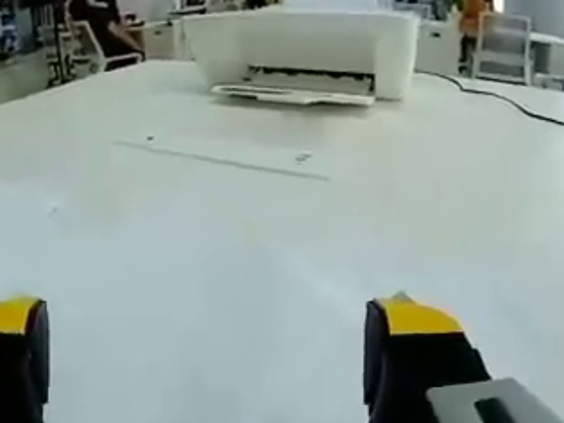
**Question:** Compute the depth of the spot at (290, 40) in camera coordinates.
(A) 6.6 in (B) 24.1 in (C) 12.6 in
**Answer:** (B) 24.1 in

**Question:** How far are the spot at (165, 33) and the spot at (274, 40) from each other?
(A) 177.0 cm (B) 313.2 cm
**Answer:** (B) 313.2 cm

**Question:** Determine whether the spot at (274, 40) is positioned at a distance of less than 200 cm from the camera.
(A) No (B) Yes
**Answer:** (B) Yes

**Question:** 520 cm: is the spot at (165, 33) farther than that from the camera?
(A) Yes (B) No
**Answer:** (B) No

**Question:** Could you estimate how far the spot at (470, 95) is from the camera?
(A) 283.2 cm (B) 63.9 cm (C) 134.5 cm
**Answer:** (B) 63.9 cm

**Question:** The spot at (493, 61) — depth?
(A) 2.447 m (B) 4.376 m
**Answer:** (A) 2.447 m

